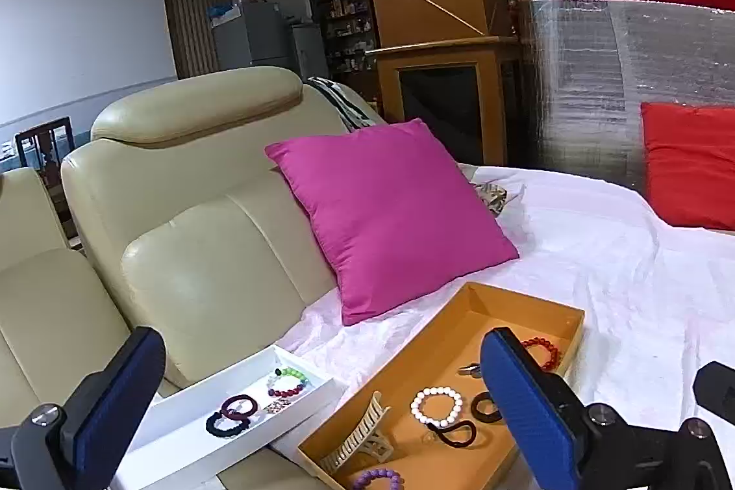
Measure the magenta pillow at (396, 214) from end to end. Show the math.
True span ≈ 34.5 cm
Endpoints: (358, 129), (432, 291)
Apparent span = √((432 − 358)² + (291 − 129)²) = 178 px
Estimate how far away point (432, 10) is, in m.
1.067
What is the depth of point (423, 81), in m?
1.195
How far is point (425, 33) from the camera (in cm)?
111.1
